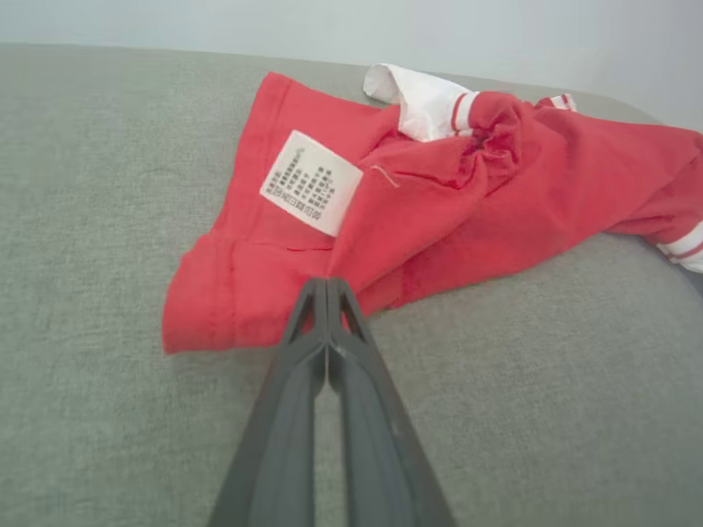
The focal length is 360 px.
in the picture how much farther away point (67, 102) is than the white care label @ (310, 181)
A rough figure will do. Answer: Point (67, 102) sits 8 centimeters further back.
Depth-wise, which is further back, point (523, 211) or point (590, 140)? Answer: That would be point (590, 140).
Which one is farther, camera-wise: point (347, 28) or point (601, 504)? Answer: My answer is point (347, 28).
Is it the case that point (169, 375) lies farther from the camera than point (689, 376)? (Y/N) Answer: N
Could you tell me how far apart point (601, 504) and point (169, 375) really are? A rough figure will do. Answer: It comes to 18 centimeters.
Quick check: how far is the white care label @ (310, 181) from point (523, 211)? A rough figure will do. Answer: They're about 13 centimeters apart.
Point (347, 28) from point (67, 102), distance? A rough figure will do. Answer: Close to 47 centimeters.
